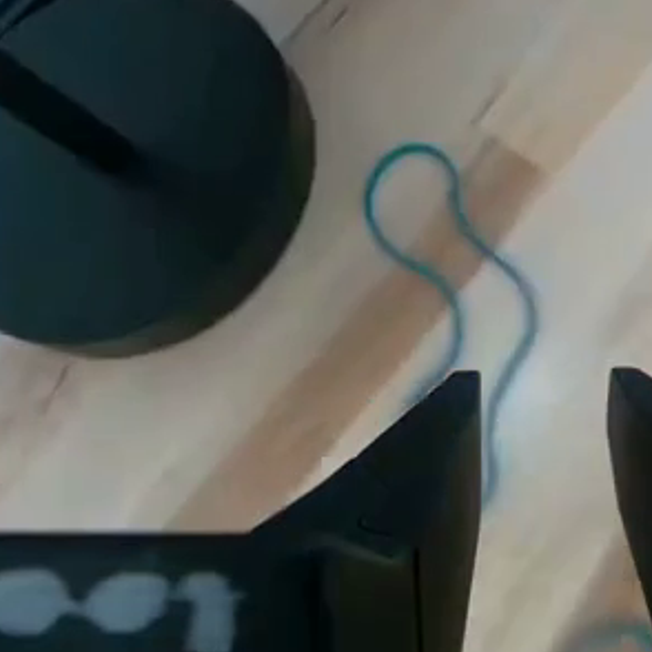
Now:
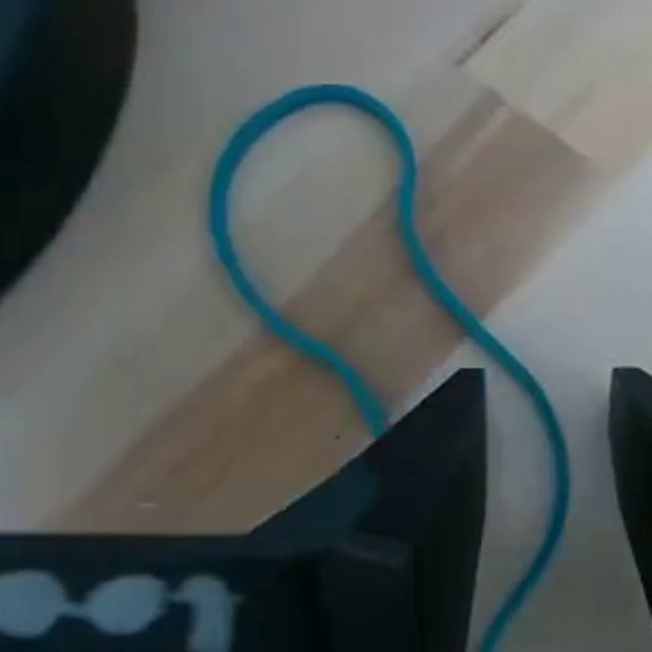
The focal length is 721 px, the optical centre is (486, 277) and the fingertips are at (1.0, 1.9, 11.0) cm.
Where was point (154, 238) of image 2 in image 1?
[342, 225]
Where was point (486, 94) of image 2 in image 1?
[490, 137]
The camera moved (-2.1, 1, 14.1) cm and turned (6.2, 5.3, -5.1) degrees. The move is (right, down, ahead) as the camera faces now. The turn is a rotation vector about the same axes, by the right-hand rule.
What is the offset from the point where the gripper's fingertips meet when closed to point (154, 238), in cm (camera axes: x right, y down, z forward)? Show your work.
Same point in image 1: (342, 225)
Lens distortion: small
With the camera's turn undone = (342, 225) rotated by (-6.2, -5.3, 5.1) degrees = (274, 287)
Disparity in x = 274 - 154 = 120 px
Pixels from centre = 274 - 486 = -212 px
Depth = (focal length · move right - pixels from centre · move ahead) / disparity = (721 · (-2.1) - (-212) · 14.1) / 120 = (-1514.1 - (-2989.2)) / 120 = 1475.1 / 120 = 12.3 cm
Right of the camera = (x - centre x) · depth / focal length = (154 - 486) · 12.3 / 721 = -5.7 cm
Down from the camera = (y - centre y) · depth / focal length = (238 - 277) · 12.3 / 721 = -0.7 cm
From the fingertips = (right, down, depth) - fingertips = (-5.7, -0.7, 12.3) - (1.0, 1.9, 11.0) = (-6.7, -2.6, 1.3) cm
If I closed now, would that point be between the fingertips? no
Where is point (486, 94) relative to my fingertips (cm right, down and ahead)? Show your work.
Same point in image 1: (490, 137)
Lens distortion: small
With the camera's turn undone = (490, 137) rotated by (-6.2, -5.3, 5.1) degrees = (432, 214)
Disparity in y = 214 - 94 = 120 px
Pixels from centre = 214 - 277 = -63 px
Depth = (focal length · move down - pixels from centre · move ahead) / disparity = (721 · 1 - (-63) · 14.1) / 120 = (721 - (-888.3)) / 120 = 1609.3 / 120 = 13.4 cm
Right of the camera = (x - centre x) · depth / focal length = (486 - 486) · 13.4 / 721 = 0.0 cm
Down from the camera = (y - centre y) · depth / focal length = (94 - 277) · 13.4 / 721 = -3.4 cm
From the fingertips = (right, down, depth) - fingertips = (0.0, -3.4, 13.4) - (1.0, 1.9, 11.0) = (-1.0, -5.3, 2.4) cm
If I closed now, would that point be between the fingertips? no
